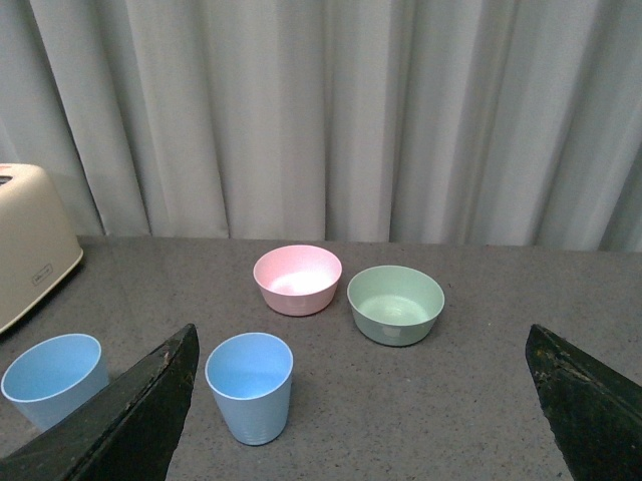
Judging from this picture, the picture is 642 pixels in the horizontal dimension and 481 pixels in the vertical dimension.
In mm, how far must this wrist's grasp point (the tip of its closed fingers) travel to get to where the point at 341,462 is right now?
307

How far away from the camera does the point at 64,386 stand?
37.6 cm

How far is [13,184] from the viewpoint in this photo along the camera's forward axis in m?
0.506

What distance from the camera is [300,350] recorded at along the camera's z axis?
47.5cm

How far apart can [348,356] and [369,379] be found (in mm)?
40

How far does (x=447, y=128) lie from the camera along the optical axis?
23.95 inches

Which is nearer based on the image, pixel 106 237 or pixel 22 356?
pixel 22 356

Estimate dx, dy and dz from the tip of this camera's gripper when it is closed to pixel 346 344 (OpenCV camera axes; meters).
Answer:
(0.022, 0.097, 0.382)

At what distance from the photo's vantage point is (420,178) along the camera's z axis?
2.195 ft

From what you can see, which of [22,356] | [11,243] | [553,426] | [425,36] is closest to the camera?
[553,426]

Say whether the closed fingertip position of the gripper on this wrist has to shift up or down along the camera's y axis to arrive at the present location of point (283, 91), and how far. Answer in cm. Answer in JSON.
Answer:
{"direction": "up", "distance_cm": 23.9}

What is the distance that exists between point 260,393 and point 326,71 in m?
0.447

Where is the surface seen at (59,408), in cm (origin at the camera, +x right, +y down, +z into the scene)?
(-21.7, 13.6, 32.8)

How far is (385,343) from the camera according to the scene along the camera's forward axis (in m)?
0.473

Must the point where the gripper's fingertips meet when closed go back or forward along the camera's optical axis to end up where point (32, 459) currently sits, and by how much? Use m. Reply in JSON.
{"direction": "back", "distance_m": 0.041}

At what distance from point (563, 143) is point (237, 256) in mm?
541

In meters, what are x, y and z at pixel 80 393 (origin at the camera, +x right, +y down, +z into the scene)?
(-0.205, 0.126, 0.336)

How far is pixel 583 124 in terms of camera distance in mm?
609

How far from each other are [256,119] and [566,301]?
516 mm

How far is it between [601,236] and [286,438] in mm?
617

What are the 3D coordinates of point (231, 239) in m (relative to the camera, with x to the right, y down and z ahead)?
(-0.160, -0.009, 0.707)

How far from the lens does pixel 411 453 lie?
1.187 ft

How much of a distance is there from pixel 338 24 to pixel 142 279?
46.6 centimetres

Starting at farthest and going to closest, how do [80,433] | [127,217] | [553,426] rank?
[127,217] > [553,426] > [80,433]

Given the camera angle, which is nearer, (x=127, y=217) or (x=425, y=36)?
(x=425, y=36)

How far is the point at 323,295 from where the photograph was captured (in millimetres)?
510
